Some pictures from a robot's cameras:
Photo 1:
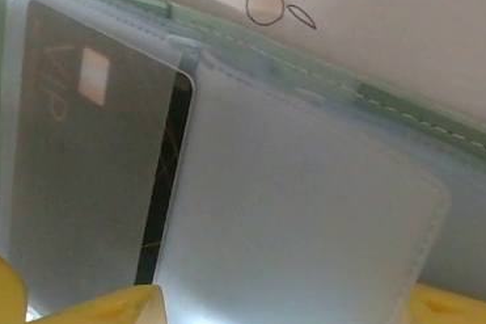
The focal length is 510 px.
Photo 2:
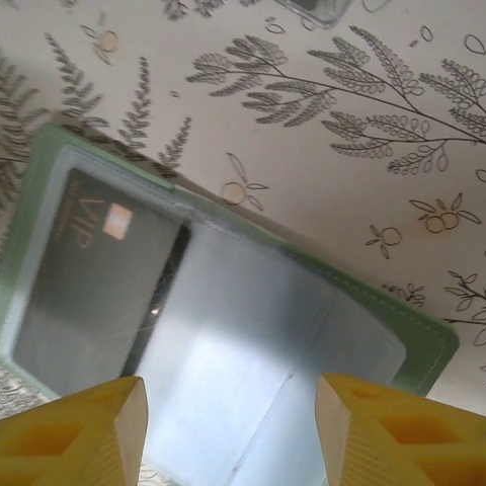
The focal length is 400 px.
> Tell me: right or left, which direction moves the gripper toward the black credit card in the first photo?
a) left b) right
a) left
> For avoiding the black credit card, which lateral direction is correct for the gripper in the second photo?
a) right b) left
a) right
